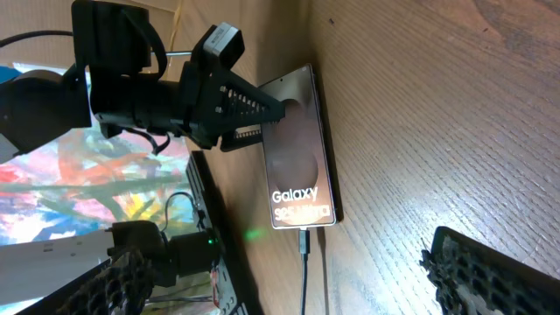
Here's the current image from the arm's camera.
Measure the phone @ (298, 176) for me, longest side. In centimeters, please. 16.0
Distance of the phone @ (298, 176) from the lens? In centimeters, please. 29.3
